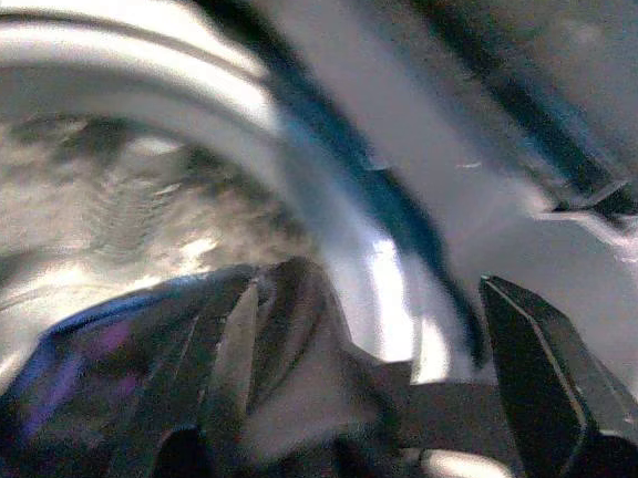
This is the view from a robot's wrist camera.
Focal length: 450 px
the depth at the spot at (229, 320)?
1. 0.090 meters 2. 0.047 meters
1. 0.090 meters
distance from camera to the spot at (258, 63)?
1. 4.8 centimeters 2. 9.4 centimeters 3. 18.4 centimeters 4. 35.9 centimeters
4. 35.9 centimeters
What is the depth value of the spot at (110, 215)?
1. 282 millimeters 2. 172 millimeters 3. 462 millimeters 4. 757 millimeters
3. 462 millimeters
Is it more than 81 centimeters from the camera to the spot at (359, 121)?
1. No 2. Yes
1. No
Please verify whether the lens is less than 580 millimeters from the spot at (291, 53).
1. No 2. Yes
2. Yes
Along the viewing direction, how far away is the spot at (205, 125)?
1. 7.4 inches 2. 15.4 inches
2. 15.4 inches
